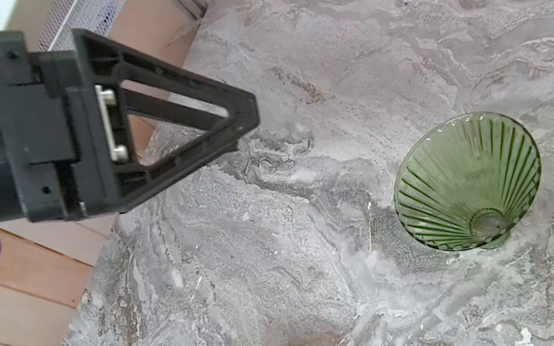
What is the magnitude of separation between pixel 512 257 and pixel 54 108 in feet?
0.977

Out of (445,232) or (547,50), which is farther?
(547,50)

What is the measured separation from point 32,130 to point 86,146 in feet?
0.060

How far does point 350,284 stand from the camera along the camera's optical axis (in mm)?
385

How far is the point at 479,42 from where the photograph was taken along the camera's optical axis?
0.424 metres

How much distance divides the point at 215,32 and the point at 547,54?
0.517 metres

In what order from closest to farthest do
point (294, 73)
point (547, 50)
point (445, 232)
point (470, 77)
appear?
point (445, 232), point (547, 50), point (470, 77), point (294, 73)

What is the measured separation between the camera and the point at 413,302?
0.339 meters

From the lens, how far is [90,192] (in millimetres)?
188

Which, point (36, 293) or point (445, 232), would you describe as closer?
point (445, 232)

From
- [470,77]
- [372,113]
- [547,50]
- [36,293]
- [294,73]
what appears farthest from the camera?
[36,293]

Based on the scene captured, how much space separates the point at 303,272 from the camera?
42.3cm

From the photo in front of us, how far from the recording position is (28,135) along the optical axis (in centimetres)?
18.0

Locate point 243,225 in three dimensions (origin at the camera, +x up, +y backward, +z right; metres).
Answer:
(-0.059, -0.509, -0.036)

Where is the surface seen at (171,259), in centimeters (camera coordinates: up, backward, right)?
(-10.4, -56.0, -12.7)

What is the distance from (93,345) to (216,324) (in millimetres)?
213

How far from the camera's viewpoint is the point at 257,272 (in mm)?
462

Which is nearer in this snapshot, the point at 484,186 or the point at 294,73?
the point at 484,186

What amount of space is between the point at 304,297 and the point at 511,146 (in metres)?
0.225

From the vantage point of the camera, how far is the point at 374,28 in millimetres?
527

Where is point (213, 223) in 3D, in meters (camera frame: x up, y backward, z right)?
(-0.060, -0.543, -0.074)

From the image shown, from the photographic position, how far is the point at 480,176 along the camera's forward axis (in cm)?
30.9

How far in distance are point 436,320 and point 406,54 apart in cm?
27.4
